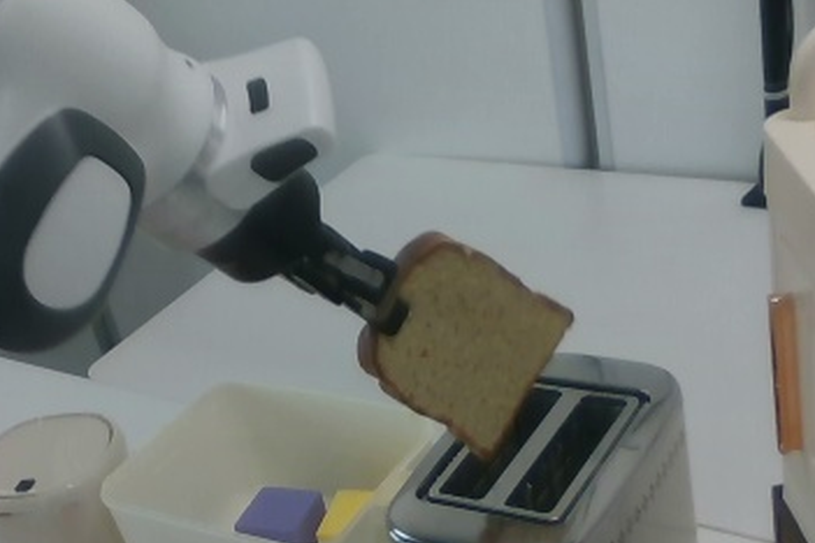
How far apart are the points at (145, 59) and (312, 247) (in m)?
0.159
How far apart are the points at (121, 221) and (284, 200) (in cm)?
12.7
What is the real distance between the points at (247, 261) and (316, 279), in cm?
6.1
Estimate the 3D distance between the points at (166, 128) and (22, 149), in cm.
8.2
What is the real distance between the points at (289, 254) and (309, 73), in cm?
10.6
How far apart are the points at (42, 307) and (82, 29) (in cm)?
12.5
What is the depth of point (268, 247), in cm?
75.7
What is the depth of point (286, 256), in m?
0.768
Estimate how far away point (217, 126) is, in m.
0.696
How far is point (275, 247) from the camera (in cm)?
76.0
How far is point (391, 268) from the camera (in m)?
0.786
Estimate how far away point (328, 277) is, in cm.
79.6
